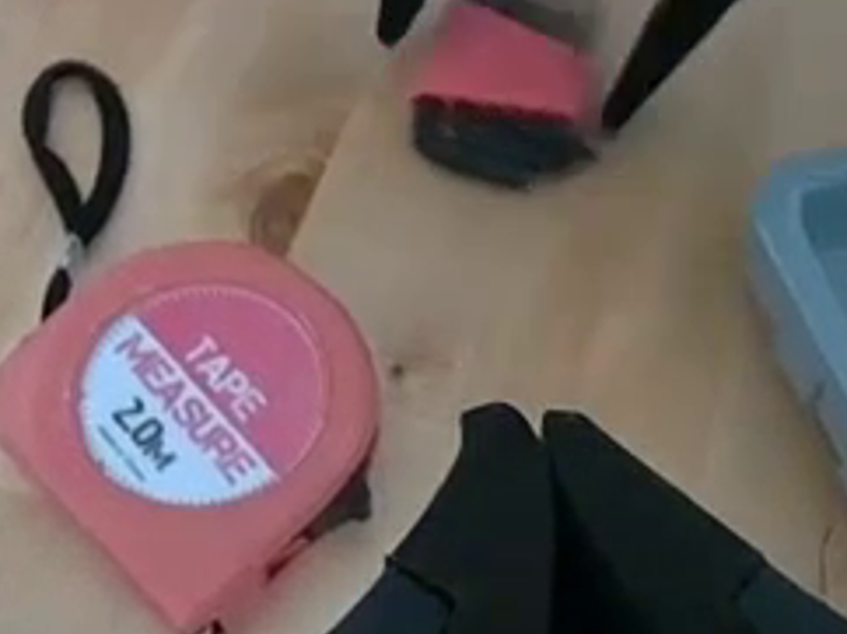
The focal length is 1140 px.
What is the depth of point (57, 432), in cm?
18.4
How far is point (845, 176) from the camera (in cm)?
22.0
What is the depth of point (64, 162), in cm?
23.4
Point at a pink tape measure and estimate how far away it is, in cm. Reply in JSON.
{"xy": [190, 415], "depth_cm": 18.6}
